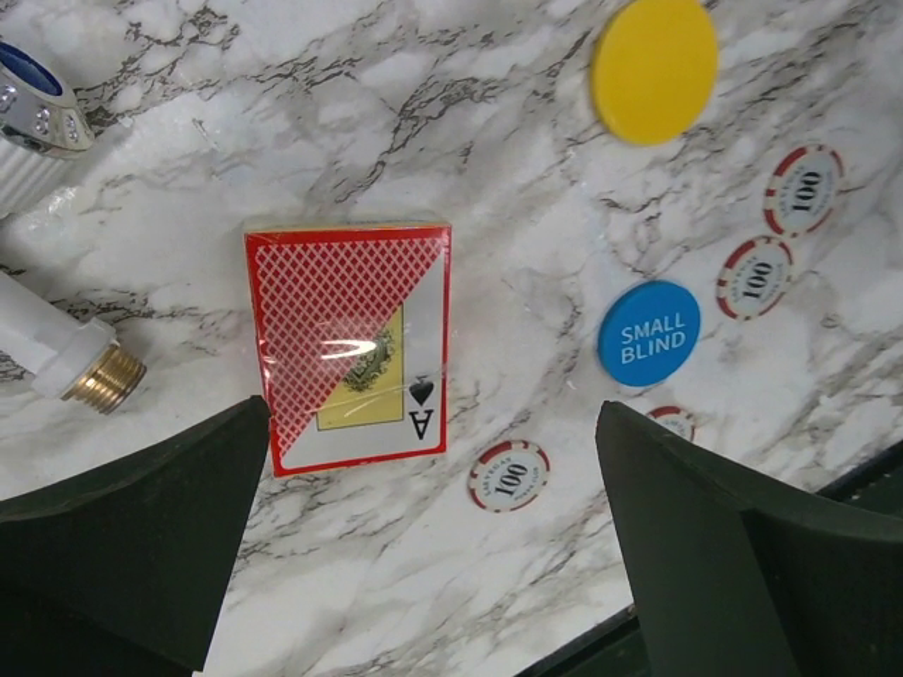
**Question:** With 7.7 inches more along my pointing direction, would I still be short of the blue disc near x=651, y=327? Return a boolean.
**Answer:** False

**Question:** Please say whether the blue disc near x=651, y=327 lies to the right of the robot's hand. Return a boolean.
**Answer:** True

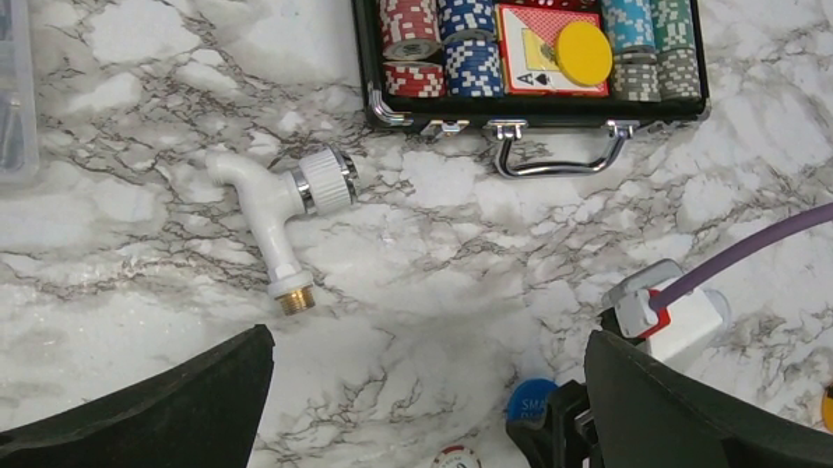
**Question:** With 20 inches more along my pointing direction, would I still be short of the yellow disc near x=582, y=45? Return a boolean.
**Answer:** False

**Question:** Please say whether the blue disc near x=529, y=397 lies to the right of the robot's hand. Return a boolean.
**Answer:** True

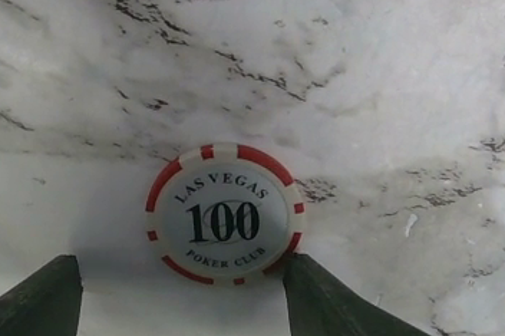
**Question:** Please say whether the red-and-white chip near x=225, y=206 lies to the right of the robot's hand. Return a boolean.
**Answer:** True

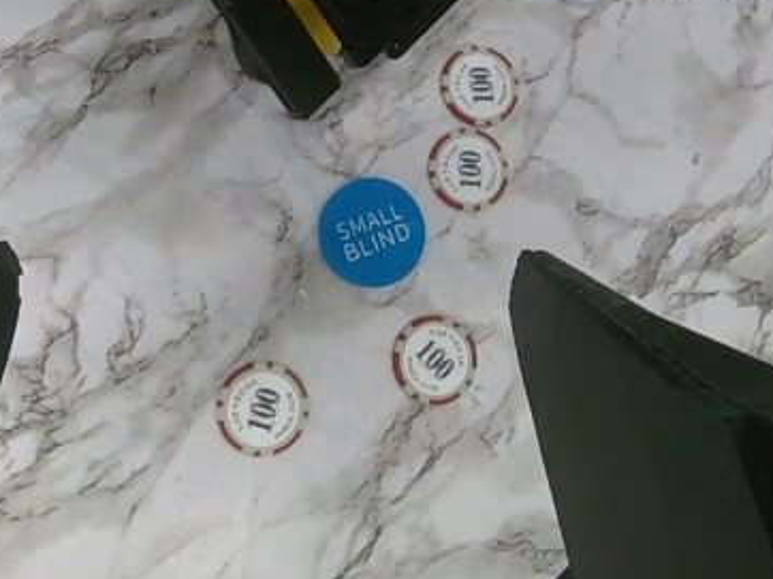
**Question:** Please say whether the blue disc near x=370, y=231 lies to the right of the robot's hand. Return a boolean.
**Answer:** True

